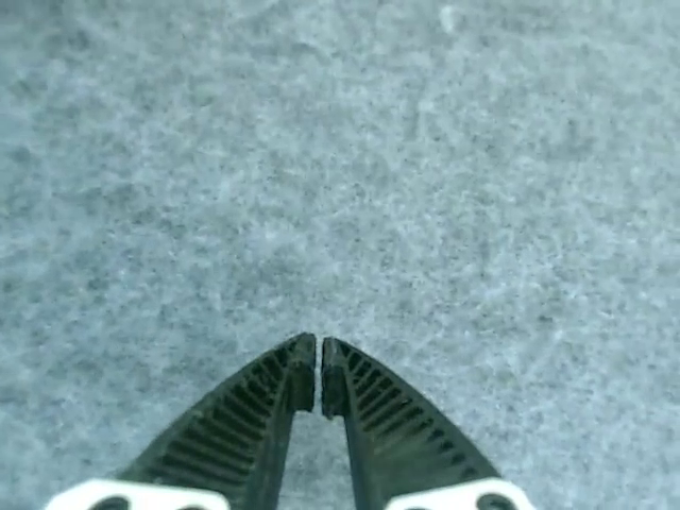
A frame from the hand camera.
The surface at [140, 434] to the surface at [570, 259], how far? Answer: 13.2 cm.
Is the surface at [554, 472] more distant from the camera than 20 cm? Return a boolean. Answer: False
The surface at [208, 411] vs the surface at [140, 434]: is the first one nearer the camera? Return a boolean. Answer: True
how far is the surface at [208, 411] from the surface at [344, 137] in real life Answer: 8.7 cm.
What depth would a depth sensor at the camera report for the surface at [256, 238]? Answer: 13.7 cm.
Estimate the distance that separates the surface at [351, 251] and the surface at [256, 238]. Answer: 2.7 cm.
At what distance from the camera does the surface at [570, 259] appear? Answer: 14.6 cm.
